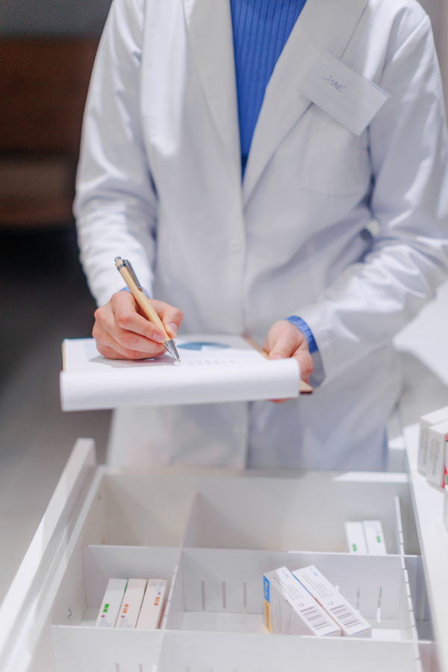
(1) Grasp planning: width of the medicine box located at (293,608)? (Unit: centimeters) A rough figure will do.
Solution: approximately 6 cm
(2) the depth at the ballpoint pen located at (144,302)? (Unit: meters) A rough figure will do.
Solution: approximately 0.91 m
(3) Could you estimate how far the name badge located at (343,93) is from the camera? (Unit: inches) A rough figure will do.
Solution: approximately 40 in
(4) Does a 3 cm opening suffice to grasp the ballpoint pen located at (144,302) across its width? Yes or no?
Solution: yes
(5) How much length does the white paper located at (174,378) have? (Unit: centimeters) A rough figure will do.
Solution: approximately 25 cm
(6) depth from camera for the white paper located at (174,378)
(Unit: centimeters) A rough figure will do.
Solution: approximately 82 cm
